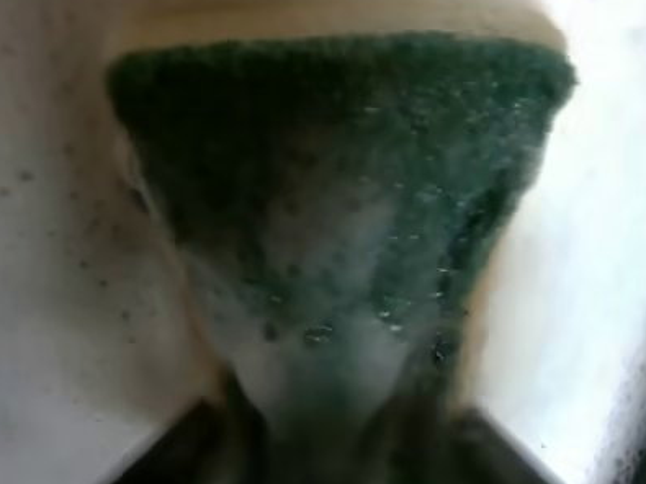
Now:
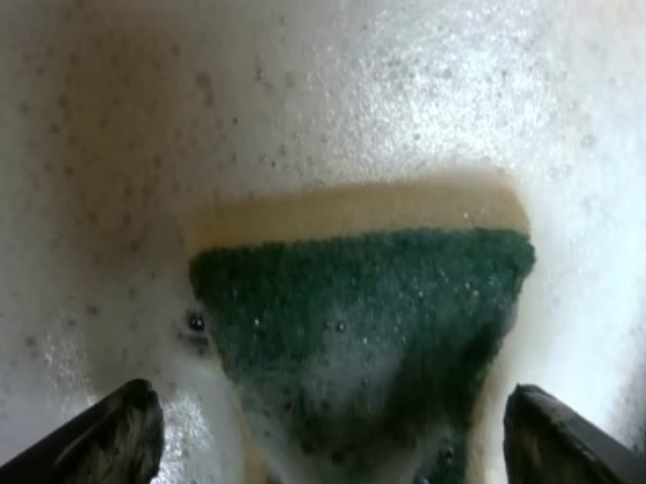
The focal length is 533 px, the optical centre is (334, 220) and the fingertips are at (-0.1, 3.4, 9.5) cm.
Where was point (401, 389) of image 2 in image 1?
[391, 255]
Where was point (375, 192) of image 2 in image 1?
out of view
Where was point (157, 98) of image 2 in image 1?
out of view
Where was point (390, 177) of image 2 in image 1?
out of view
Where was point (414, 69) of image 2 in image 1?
out of view
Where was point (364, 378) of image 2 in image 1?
[344, 234]
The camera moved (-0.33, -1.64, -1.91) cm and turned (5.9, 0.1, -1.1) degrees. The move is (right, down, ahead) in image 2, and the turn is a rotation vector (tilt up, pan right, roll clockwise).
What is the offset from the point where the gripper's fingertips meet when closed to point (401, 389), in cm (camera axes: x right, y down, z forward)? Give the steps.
Match in image 1: (391, 255)
Lens distortion: small
Corrected for the turn = (391, 255) rotated by (-5.9, -0.1, 1.1) degrees = (390, 312)
Shift in y = 312 − 389 = -77 px
Pixels from centre = 312 − 220 = 92 px
Depth = (focal length × move down − pixels from centre × move ahead) ÷ shift = (533 × (-1.64) − 92 × (-1.91)) ÷ (-77) = (-874.12 − (-175.72)) ÷ (-77) = -698.4 ÷ (-77) = 9.1 cm
Right of the camera = (x − centre x) × depth ÷ focal length = (401 − 334) × 9.1 ÷ 533 = 1.1 cm
Down from the camera = (y − centre y) × depth ÷ focal length = (389 − 220) × 9.1 ÷ 533 = 2.9 cm
Offset = (right, down, depth) − fingertips = (1.1, 2.9, 9.1) − (-0.1, 3.4, 9.5) = (1.2, -0.5, -0.4) cm
Between the fingers? yes
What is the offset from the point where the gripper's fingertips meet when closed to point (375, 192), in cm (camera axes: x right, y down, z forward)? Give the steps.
Match in image 1: out of view, so can't triangulate
Depth ≈ 9.6 cm
Right of the camera = (x − centre x) × depth ÷ focal length = (375 − 334) × 9.6 ÷ 533 = 0.7 cm
Down from the camera = (y − centre y) × depth ÷ focal length = (192 − 220) × 9.6 ÷ 533 = -0.5 cm
Offset = (right, down, depth) − fingertips = (0.7, -0.5, 9.6) − (-0.1, 3.4, 9.5) = (0.8, -3.9, 0.1) cm
Between the fingers? no
